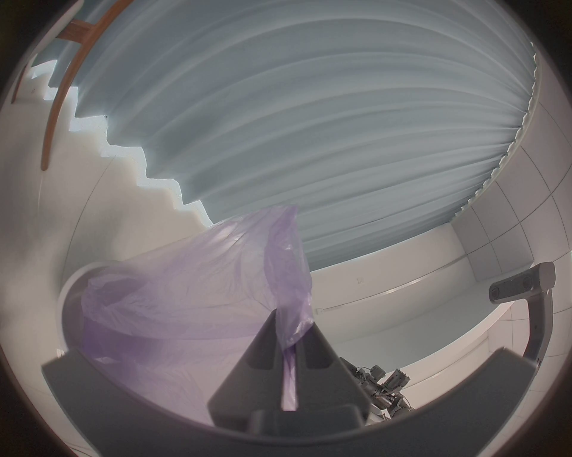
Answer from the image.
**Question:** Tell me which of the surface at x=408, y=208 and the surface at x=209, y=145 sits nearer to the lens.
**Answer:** The surface at x=209, y=145

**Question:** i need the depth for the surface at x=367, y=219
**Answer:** 1.110 m

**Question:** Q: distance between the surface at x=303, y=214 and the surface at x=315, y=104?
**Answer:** 0.595 m

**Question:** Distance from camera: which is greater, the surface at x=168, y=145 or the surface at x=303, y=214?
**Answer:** The surface at x=303, y=214

